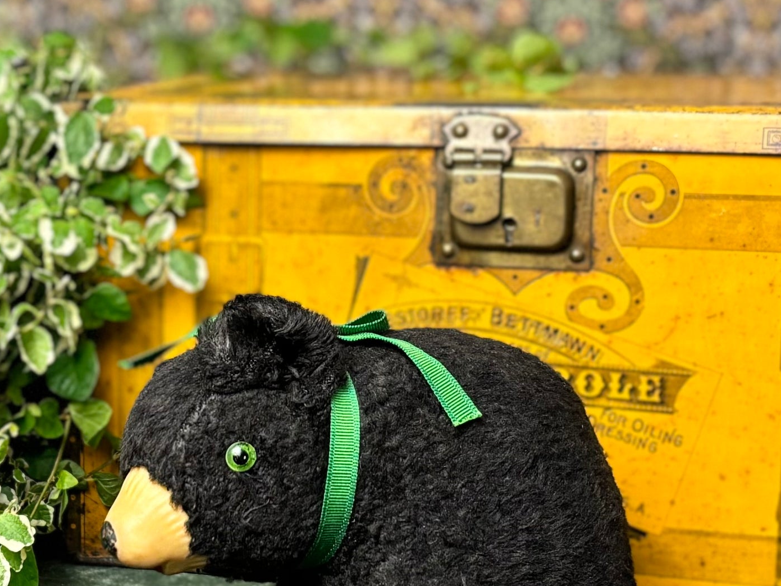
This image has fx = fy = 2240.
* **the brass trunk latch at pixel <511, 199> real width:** 7.0 cm
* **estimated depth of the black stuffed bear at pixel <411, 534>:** 75.1 cm
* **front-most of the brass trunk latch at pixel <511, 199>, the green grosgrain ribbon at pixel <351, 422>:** the green grosgrain ribbon
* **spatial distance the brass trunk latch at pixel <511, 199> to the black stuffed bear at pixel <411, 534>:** 17.7 cm
